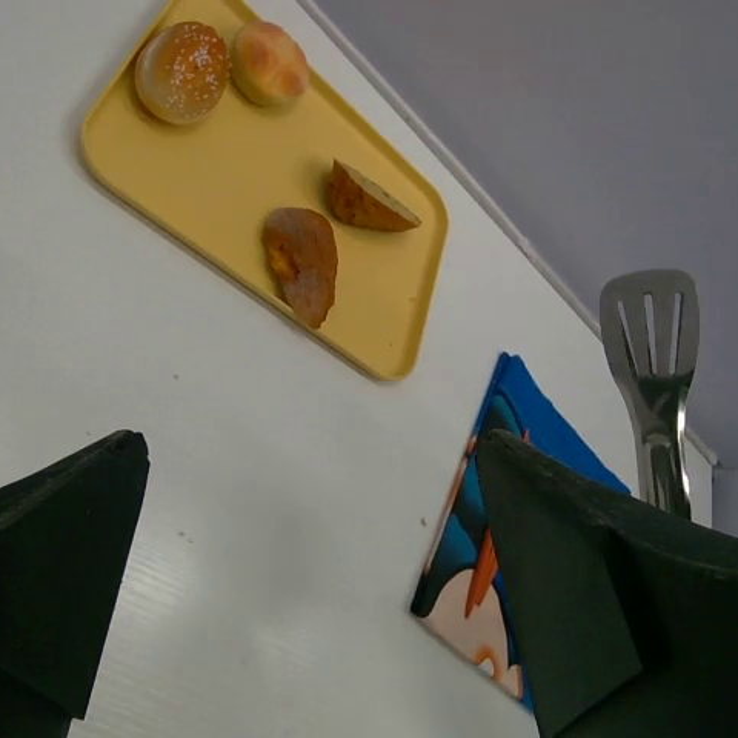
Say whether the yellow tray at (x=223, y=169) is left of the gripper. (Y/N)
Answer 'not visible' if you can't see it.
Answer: Y.
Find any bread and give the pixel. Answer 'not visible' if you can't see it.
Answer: (x=303, y=260)
